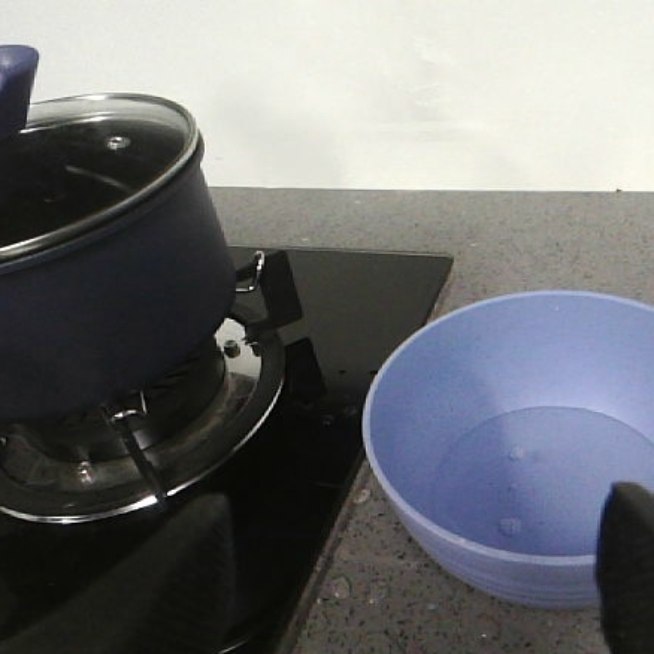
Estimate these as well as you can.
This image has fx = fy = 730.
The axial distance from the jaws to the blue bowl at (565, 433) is 21.2 centimetres.
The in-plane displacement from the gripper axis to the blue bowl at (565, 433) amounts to 7.1 centimetres to the right and 9.3 centimetres down.
